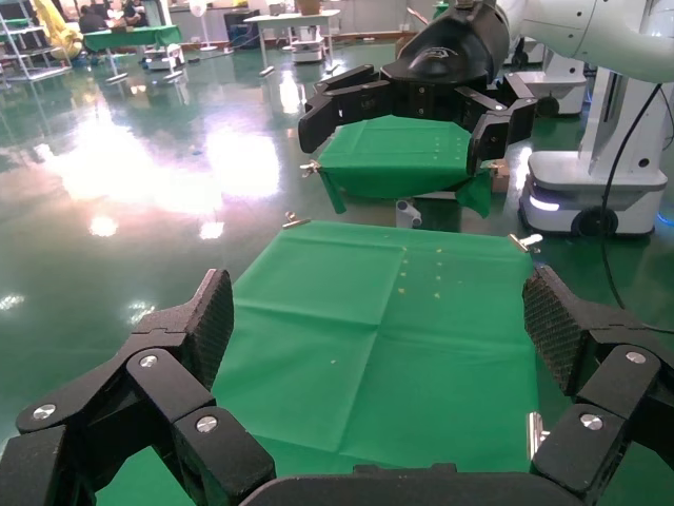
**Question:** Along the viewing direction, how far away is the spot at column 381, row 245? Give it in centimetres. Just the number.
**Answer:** 105.5

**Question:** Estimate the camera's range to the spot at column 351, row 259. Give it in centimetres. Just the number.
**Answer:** 100.7

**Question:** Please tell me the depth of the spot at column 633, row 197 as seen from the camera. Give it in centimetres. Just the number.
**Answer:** 203.9

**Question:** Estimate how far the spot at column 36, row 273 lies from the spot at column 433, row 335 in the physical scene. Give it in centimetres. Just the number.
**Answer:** 227.9

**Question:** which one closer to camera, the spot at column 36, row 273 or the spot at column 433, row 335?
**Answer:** spot at column 433, row 335

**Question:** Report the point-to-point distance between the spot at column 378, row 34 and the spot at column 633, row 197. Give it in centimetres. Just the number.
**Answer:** 553.4

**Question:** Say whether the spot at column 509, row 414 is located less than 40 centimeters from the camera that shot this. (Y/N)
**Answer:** N

